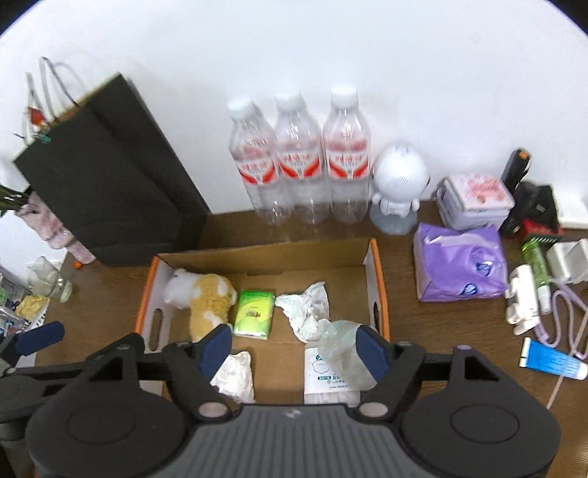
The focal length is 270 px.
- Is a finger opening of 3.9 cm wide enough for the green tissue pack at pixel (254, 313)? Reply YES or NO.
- NO
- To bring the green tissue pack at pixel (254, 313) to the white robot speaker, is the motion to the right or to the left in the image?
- right
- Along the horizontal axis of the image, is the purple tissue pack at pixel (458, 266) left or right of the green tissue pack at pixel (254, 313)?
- right
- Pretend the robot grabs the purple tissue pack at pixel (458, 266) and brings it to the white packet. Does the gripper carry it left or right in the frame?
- left
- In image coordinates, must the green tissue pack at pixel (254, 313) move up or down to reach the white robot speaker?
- up
